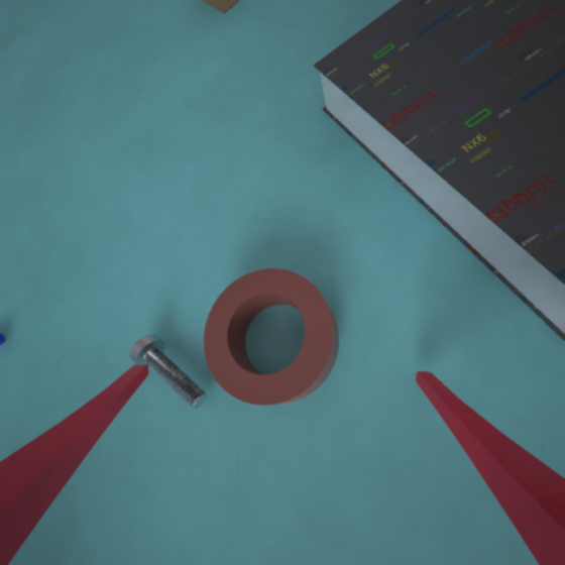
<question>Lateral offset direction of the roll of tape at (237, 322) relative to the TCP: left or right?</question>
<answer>left</answer>
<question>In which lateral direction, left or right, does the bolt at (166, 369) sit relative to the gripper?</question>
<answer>left</answer>
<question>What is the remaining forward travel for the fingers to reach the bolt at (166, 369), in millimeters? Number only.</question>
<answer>21</answer>
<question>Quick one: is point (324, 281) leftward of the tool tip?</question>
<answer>No.</answer>
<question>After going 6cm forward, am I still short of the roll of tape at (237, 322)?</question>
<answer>No.</answer>
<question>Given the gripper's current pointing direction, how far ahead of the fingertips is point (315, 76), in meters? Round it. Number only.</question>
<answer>0.10</answer>
